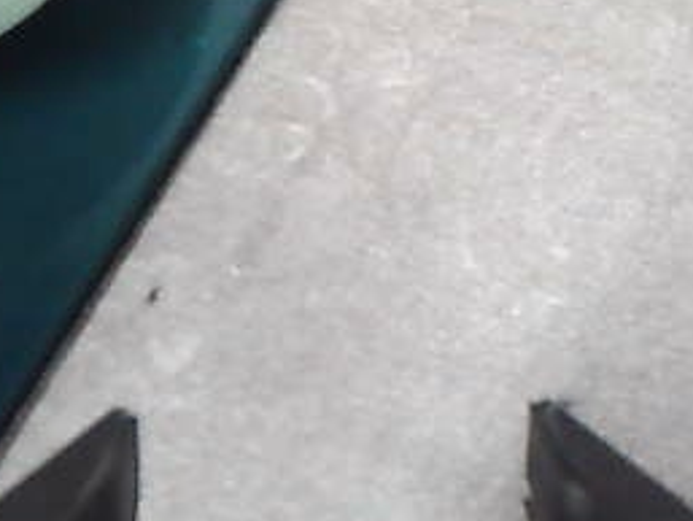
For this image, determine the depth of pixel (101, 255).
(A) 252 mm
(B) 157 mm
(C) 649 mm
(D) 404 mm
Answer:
A
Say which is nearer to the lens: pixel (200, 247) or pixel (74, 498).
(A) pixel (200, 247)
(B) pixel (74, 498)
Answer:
B
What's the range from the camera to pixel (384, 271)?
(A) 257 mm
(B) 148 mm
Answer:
A
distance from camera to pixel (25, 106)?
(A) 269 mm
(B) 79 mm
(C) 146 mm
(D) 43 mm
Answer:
A
